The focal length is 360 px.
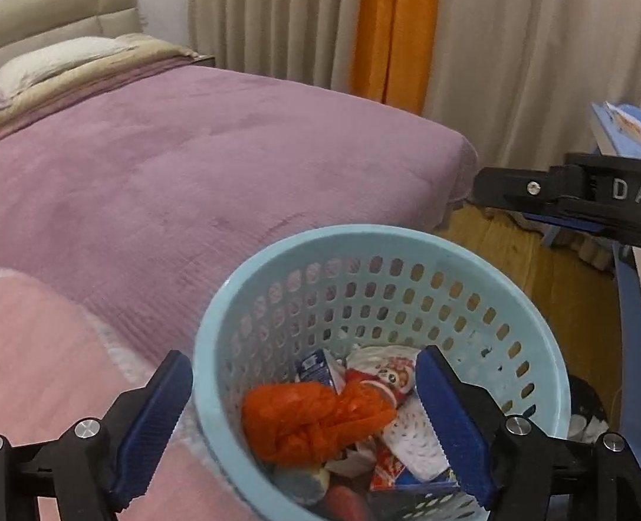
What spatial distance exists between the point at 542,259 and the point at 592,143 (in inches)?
22.78

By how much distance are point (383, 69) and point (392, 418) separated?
1648 mm

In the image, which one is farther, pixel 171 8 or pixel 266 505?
pixel 171 8

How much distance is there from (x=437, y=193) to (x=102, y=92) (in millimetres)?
1370

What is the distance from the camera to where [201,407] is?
0.182 m

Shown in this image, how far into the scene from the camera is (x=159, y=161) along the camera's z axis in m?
0.739

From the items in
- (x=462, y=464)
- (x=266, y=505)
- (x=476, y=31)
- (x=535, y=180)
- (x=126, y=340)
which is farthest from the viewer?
(x=476, y=31)

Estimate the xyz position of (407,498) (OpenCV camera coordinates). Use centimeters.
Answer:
(8.2, 21.7, 27.4)

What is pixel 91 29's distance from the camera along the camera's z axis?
141.0 cm

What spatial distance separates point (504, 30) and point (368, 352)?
1.475 m

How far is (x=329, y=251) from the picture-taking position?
31.5 centimetres

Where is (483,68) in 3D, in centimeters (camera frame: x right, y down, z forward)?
(71.0, -82.4, 129.0)

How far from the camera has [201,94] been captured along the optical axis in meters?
1.134

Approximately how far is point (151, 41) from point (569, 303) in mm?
2279

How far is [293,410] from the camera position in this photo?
0.251 metres

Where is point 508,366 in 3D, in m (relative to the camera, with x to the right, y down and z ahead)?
(0.165, 0.092, 0.278)

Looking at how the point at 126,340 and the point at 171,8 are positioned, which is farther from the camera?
the point at 171,8

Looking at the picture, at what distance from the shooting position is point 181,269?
497 millimetres

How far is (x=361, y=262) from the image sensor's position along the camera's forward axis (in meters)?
0.332

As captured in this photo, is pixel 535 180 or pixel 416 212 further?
pixel 416 212

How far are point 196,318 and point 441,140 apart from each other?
852mm

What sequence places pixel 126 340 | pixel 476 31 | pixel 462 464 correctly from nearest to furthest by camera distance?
pixel 462 464, pixel 126 340, pixel 476 31

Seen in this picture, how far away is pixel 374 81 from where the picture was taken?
1.590 m
